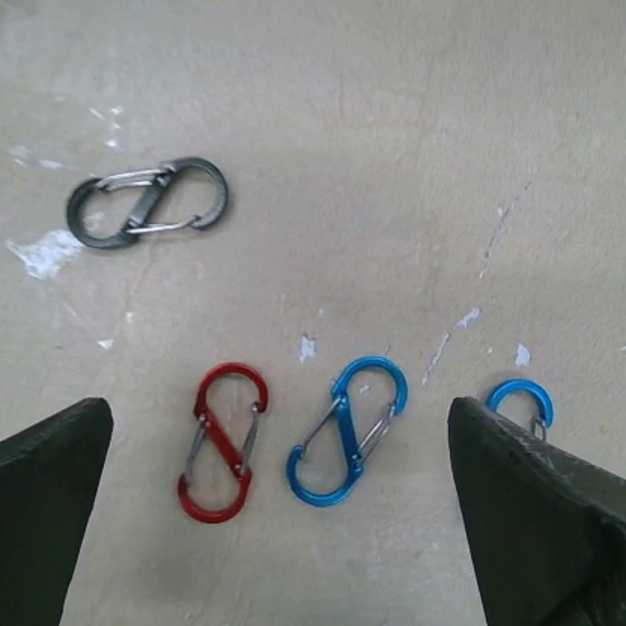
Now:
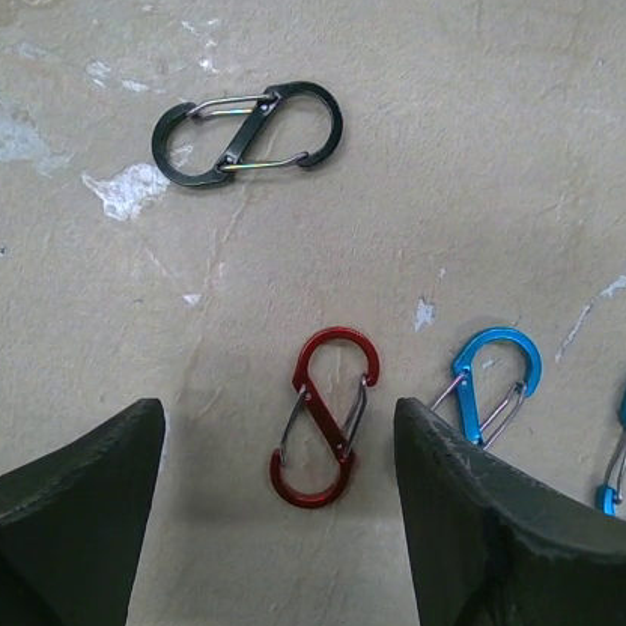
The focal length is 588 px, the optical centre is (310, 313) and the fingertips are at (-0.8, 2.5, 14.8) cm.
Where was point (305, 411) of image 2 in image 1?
[207, 437]
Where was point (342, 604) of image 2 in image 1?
[248, 609]
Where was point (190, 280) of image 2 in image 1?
[103, 328]
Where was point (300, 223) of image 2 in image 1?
[197, 275]
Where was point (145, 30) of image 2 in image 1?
[59, 117]
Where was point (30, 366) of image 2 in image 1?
out of view
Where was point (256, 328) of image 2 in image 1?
[162, 367]
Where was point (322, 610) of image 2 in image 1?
[231, 616]
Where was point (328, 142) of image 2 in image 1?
[217, 206]
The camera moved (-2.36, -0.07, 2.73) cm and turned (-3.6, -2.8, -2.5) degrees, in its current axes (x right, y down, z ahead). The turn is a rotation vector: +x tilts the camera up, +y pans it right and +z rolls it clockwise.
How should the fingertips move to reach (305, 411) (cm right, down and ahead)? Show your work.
In image 1: (207, 437)
Lens distortion: small
With the camera's turn undone = (207, 437) rotated by (3.6, 2.8, 2.5) degrees = (233, 394)
Shift in x = 233 - 305 = -72 px
Pixels from centre = 233 - 310 = -77 px
Depth = (focal length × move right - pixels from centre × move ahead) / shift = (588 × (-2.36) - (-77) × 2.73) / (-72) = (-1387.68 - (-210.21)) / (-72) = -1177.47 / (-72) = 16.4 cm
Right of the camera = (x - centre x) × depth / focal length = (305 - 310) × 16.4 / 588 = -0.1 cm
Down from the camera = (y - centre y) × depth / focal length = (411 - 313) × 16.4 / 588 = 2.7 cm
From the fingertips = (right, down, depth) - fingertips = (-0.1, 2.7, 16.4) - (-0.8, 2.5, 14.8) = (0.7, 0.2, 1.6) cm
If I closed now, would that point be between the fingertips? maybe
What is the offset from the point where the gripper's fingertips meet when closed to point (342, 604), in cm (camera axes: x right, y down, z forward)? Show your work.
In image 1: (248, 609)
Lens distortion: small
With the camera's turn undone = (248, 609) rotated by (3.6, 2.8, 2.5) degrees = (267, 561)
Shift in x = 267 - 342 = -75 px
Pixels from centre = 267 - 310 = -43 px
Depth = (focal length × move right - pixels from centre × move ahead) / shift = (588 × (-2.36) - (-43) × 2.73) / (-75) = (-1387.68 - (-117.39)) / (-75) = -1270.29 / (-75) = 16.9 cm
Right of the camera = (x - centre x) × depth / focal length = (342 - 310) × 16.9 / 588 = 0.9 cm
Down from the camera = (y - centre y) × depth / focal length = (604 - 313) × 16.9 / 588 = 8.4 cm
From the fingertips = (right, down, depth) - fingertips = (0.9, 8.4, 16.9) - (-0.8, 2.5, 14.8) = (1.7, 5.9, 2.1) cm
If I closed now, would that point be between the fingertips? no
